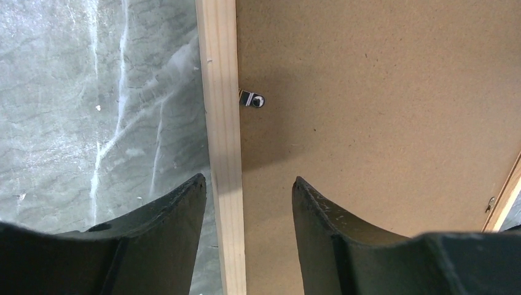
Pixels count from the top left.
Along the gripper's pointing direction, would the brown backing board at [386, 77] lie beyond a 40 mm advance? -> yes
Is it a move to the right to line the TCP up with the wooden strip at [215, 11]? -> no
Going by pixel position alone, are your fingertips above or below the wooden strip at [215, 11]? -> The fingertips appear below the wooden strip at [215, 11] in the 2D image.
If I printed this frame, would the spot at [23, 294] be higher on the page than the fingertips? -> No.
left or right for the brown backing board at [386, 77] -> It's right for the brown backing board at [386, 77].
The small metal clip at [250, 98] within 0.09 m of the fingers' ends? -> yes
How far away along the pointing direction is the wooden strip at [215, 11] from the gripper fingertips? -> Around 0.047 m to go.
